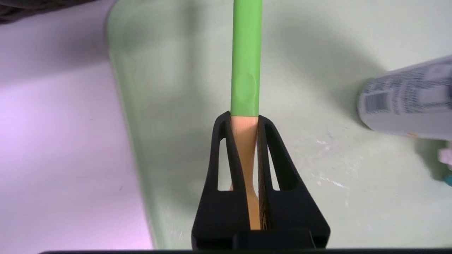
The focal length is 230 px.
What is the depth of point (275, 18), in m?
0.187
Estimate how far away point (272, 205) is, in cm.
8.8
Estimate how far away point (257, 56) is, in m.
0.128
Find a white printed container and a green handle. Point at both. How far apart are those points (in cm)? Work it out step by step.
White printed container: at (405, 97), depth: about 13.6 cm
Green handle: at (247, 28), depth: about 12.6 cm
Difference in the image plane: about 10.3 cm
Depth difference = 13.6 - 12.6 = 1.0 cm
Straight-line distance = sqrt(difference in the image plane^2 + depth difference^2) = sqrt(10.3^2 + 1.0^2) = 10.3 cm
